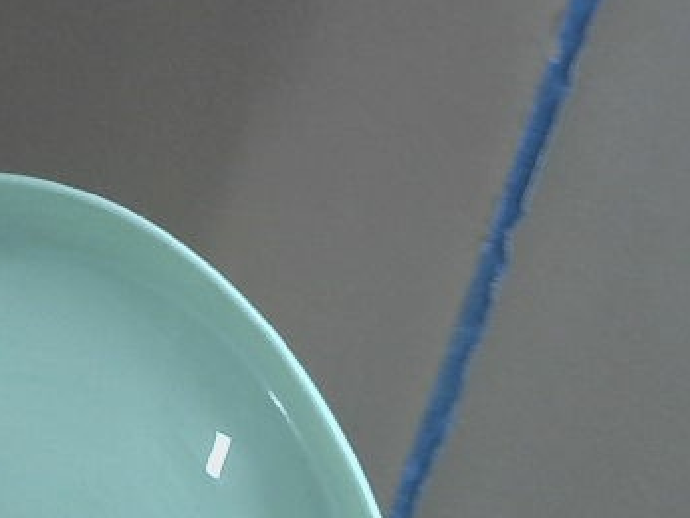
Given the spot at (603, 149) and the spot at (66, 455), the farther one from the lens is the spot at (603, 149).
The spot at (280, 28) appears at a camera distance of 11.1 inches.
From where the picture was taken, the spot at (679, 253) is about 11.7 inches away.
From the viewpoint of this photo, the spot at (215, 255) is 11.4 inches away.
A straight line from the spot at (66, 455) to the spot at (413, 193) would be 5.3 inches long.
From the look of it, the spot at (572, 122) is 11.4 inches from the camera.
